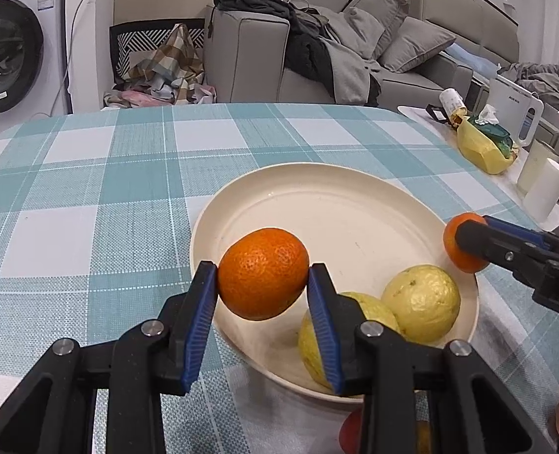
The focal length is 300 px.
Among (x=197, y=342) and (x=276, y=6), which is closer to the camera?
(x=197, y=342)

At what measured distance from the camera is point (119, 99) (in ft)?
4.853

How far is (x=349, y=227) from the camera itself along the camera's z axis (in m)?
0.277

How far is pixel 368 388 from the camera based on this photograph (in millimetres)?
69

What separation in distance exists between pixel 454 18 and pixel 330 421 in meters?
3.235

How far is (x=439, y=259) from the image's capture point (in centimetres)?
25.2

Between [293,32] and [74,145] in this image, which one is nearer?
[74,145]

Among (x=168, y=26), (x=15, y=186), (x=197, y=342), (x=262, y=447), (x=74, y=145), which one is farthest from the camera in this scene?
(x=168, y=26)

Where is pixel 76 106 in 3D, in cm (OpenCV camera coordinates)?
(-102.5, -58.2, 119.4)

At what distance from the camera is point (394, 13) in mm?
1556

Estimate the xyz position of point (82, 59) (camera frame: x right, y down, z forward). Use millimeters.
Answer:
(-925, -764, 1041)

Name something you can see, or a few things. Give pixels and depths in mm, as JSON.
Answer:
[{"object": "sofa", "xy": [250, 53], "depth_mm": 1121}, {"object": "teal checked tablecloth", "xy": [73, 203], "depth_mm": 245}, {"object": "yellow bag", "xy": [485, 144], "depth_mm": 671}, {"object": "cream plate", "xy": [335, 223], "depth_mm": 276}, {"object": "red fruit", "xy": [350, 433], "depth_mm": 129}]

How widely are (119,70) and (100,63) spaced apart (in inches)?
27.79

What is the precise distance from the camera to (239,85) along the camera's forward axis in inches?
48.21

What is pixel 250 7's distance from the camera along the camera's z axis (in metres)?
1.081

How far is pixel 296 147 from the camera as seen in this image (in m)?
0.382

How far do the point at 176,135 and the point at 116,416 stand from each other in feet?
1.193

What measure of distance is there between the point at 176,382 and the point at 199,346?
1.7 cm
